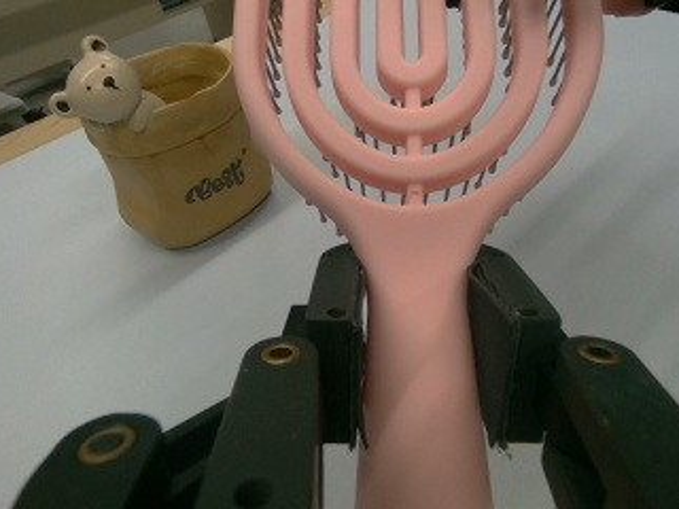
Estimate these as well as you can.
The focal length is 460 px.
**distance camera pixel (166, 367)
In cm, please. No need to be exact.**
21

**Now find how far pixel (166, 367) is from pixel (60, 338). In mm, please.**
61

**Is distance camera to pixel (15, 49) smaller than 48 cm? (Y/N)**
N

